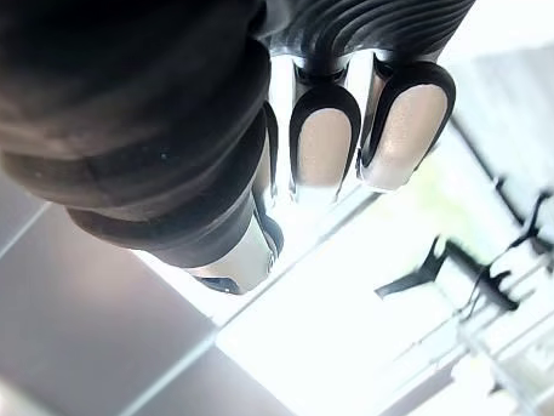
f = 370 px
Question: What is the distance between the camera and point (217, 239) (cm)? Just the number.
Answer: 9

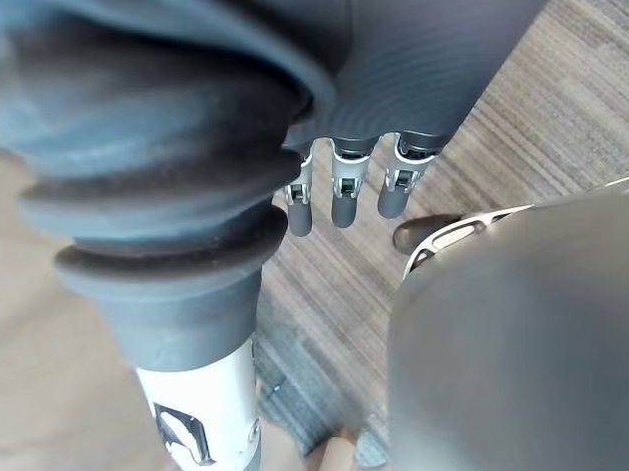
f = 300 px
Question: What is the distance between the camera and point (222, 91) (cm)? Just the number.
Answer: 4

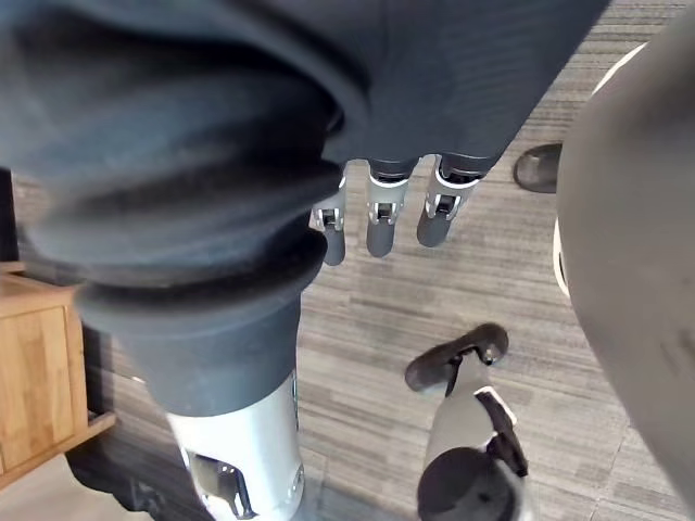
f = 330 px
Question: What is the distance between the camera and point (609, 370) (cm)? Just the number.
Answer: 15

